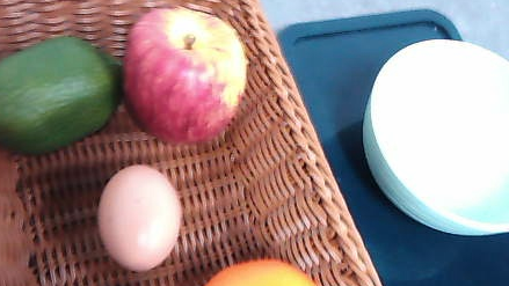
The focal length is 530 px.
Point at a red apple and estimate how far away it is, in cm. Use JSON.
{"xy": [186, 60], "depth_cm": 27.8}
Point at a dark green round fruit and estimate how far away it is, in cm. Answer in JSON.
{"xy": [52, 93], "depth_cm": 27.5}
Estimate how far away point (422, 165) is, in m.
0.384
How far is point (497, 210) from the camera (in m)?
0.352
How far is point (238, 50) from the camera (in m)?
0.296
